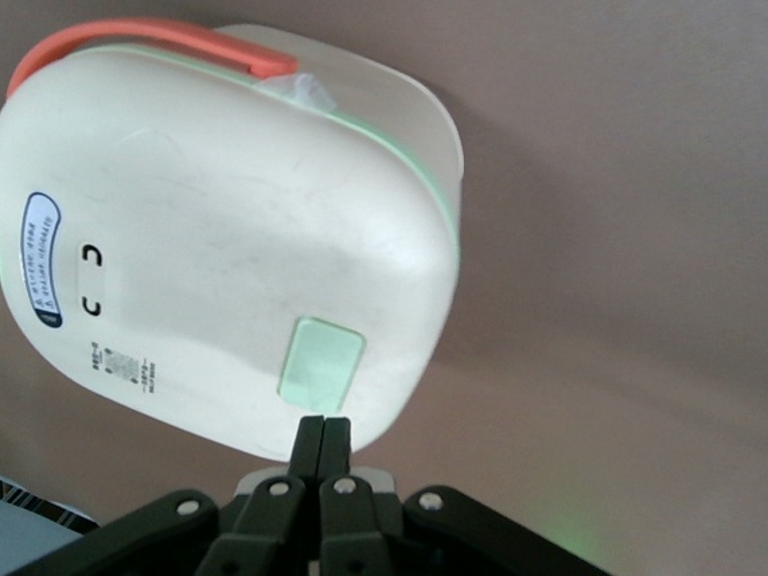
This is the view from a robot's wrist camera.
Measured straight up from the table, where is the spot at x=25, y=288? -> 7.4 inches
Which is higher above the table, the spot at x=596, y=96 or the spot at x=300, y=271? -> the spot at x=300, y=271
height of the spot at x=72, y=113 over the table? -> 7.2 inches
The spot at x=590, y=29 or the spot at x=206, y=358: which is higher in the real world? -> the spot at x=206, y=358
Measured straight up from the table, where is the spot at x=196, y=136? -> 7.1 inches
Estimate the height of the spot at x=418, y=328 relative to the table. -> 7.1 inches
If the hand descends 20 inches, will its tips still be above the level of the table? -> no
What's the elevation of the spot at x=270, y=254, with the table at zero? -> 7.3 inches
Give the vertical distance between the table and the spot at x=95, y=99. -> 7.1 inches
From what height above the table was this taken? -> 13.0 inches
